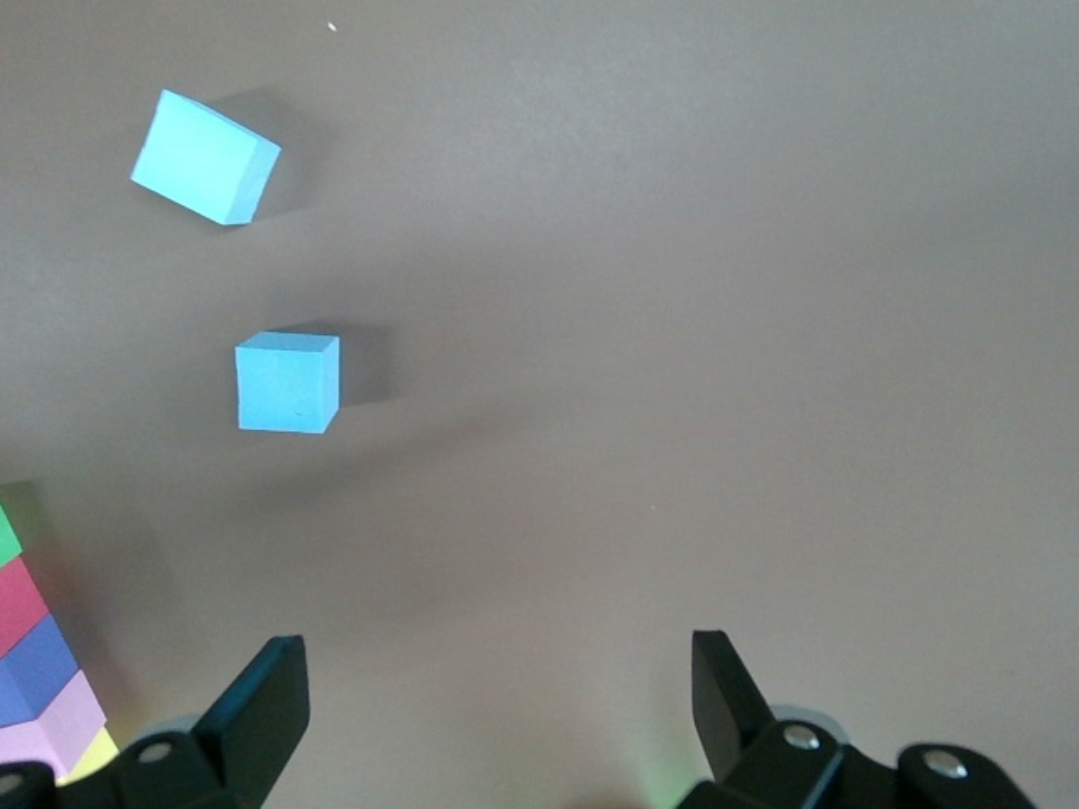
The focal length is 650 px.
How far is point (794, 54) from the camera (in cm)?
48.7
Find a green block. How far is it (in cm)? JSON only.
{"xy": [9, 543], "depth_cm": 52.5}
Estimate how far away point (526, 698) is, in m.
0.64
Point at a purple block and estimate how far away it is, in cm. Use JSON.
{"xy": [39, 664], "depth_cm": 53.4}
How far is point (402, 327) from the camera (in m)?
0.52
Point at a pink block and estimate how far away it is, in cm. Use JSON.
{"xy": [58, 737], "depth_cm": 53.7}
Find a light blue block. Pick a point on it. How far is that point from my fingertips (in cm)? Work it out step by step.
Where the fingertips would meet: at (500, 644), depth ≈ 16.4 cm
Light blue block: at (204, 160), depth ≈ 41.2 cm
Forward = object depth - fingertip depth = 41.2 - 16.4 = 24.8 cm
Right of the fingertips ≈ -20.5 cm
Down from the fingertips ≈ -21.7 cm
Distance = sqrt(forward^2 + right^2 + down^2) = sqrt(24.8^2 + (-20.5)^2 + (-21.7)^2) = 38.8 cm
